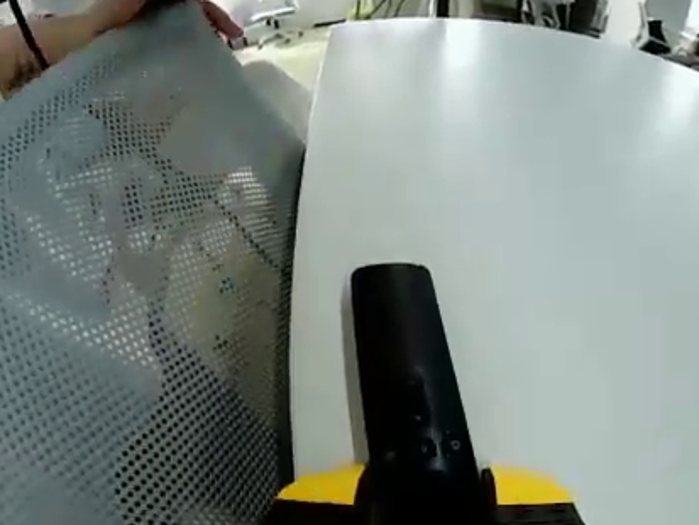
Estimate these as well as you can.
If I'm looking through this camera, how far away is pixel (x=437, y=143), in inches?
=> 10.0 inches.
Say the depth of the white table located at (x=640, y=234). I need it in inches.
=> 6.8 inches.
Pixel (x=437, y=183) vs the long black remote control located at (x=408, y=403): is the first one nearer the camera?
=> No.
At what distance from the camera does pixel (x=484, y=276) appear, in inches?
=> 6.7 inches.
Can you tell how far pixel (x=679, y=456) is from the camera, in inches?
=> 3.5 inches.
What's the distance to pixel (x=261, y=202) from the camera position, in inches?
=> 8.6 inches.
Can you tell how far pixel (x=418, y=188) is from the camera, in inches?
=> 8.7 inches.
